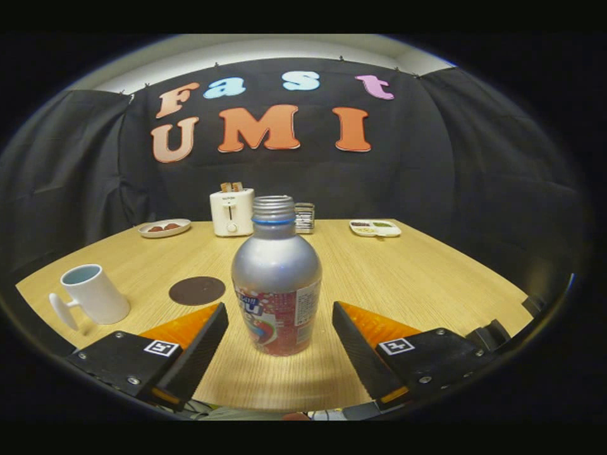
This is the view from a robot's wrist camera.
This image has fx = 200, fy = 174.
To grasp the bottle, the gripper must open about 2.7 inches.
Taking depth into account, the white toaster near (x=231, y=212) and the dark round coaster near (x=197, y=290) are 14.2 inches apart.
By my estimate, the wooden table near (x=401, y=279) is 12.9 inches from the camera.
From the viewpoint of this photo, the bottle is 5.5 inches away.
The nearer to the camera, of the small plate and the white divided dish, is the white divided dish.
